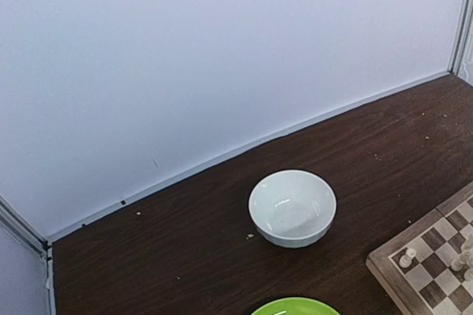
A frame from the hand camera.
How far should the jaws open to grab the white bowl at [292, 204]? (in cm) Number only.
11.8

